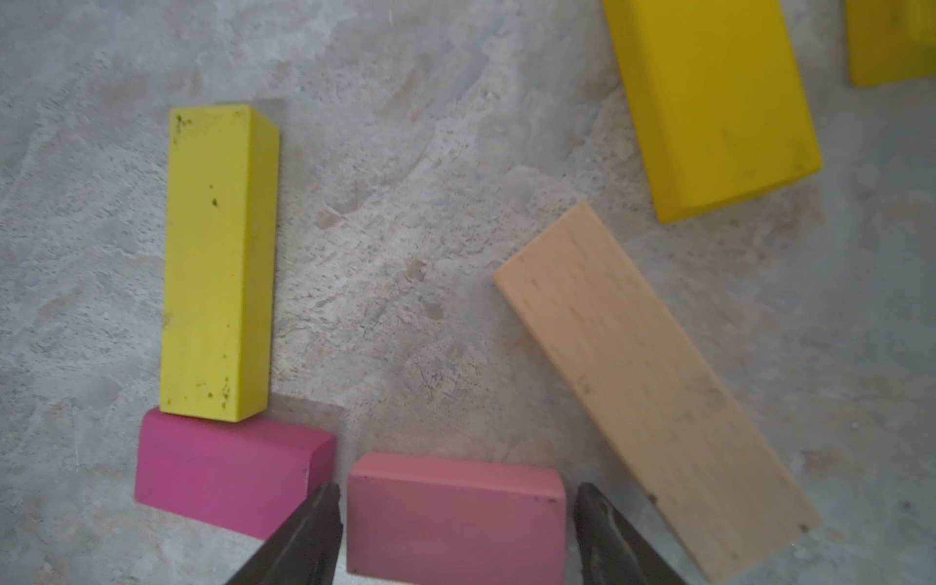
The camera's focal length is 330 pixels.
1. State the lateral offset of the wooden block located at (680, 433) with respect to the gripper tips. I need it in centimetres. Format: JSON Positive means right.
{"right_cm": 5.6}
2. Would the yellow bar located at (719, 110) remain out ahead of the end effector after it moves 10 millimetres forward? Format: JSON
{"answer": true}
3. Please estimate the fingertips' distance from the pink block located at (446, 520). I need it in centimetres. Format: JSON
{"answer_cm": 0.9}
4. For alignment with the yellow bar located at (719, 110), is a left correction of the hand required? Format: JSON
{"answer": false}
